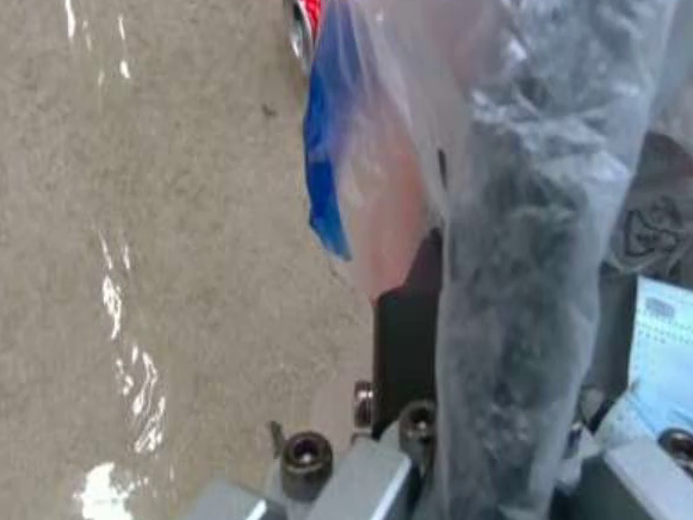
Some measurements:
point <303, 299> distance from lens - 45 centimetres
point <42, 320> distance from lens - 42 centimetres
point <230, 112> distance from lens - 47 centimetres
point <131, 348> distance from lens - 43 centimetres
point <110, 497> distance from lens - 40 centimetres
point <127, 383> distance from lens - 42 centimetres
